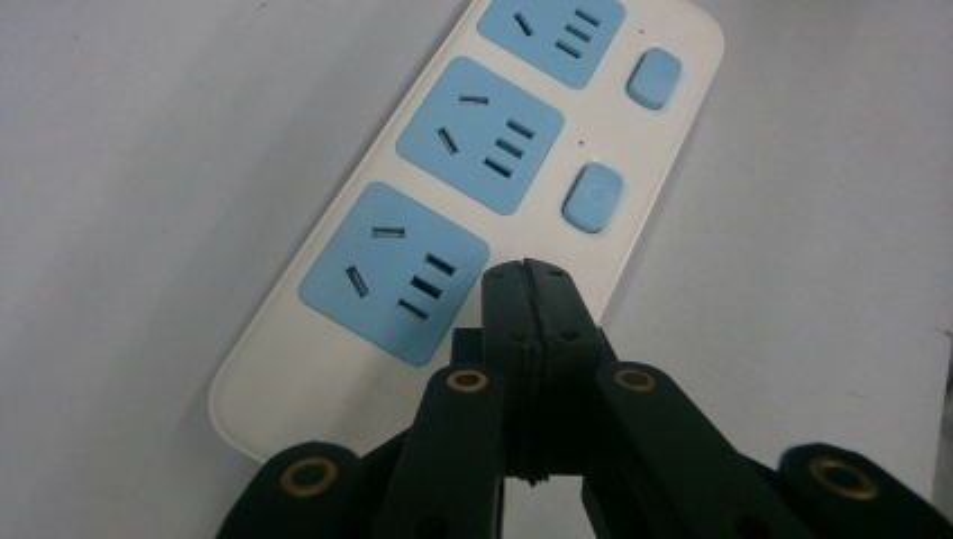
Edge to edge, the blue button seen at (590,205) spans 0.5in.
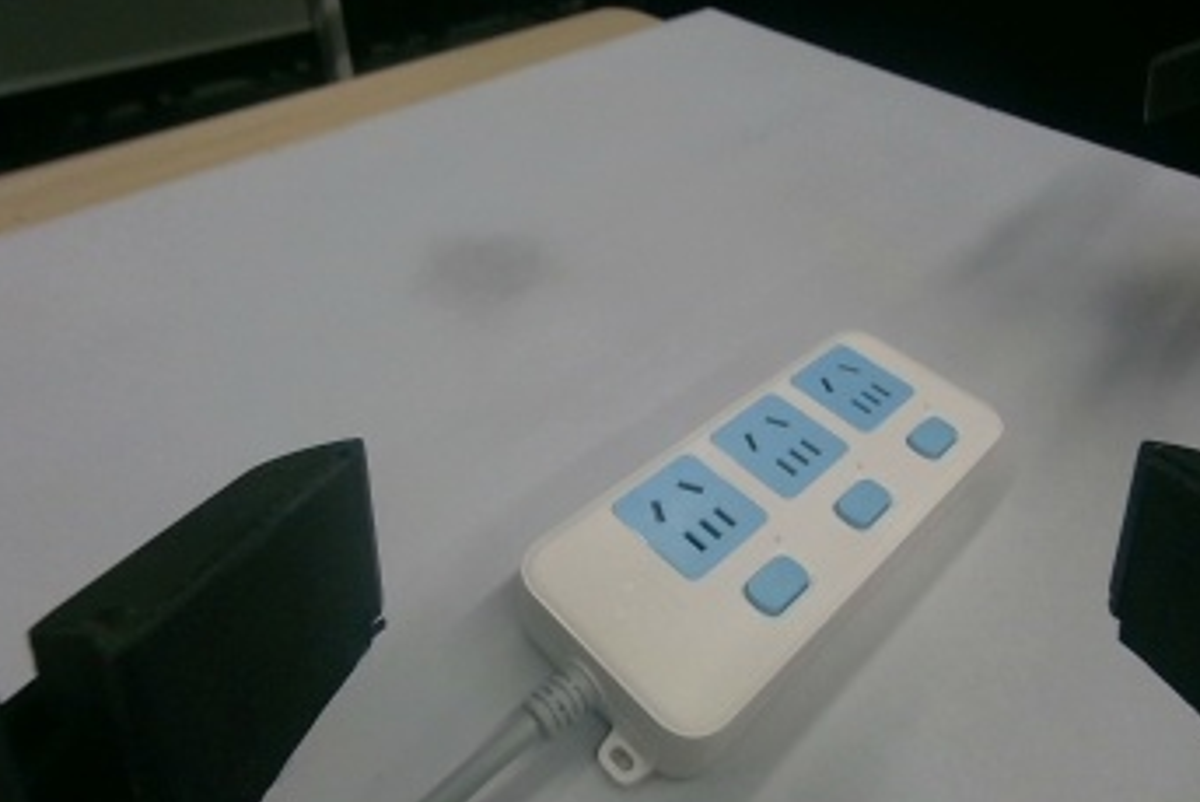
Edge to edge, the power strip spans 2.8in.
